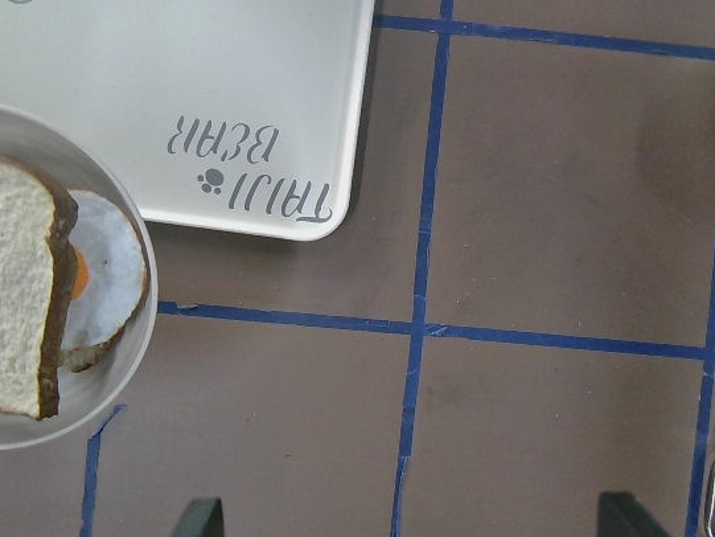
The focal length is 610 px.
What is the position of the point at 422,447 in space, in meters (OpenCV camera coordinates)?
(0.051, 0.142, 0.484)

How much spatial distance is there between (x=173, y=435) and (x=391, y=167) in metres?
0.27

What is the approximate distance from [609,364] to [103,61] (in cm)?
46.2

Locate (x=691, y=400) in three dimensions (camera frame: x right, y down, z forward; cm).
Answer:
(26.8, 10.6, 48.8)

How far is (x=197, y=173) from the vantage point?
1.579 ft

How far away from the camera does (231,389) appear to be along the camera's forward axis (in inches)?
18.93

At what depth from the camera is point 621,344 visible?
487 mm

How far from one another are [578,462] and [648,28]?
0.35 metres

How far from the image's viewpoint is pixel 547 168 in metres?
0.49

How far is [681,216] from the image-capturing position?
19.21 inches

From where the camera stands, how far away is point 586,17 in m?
0.49

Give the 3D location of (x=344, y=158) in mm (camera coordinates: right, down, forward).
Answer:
(-10, -85, 479)

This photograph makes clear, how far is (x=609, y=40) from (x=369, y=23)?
0.625ft

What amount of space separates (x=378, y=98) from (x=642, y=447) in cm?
34.8

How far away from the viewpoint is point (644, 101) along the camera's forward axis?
488mm

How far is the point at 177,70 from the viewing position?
0.48 m

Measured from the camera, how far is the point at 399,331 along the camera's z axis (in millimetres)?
484

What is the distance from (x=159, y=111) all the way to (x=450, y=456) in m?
0.35
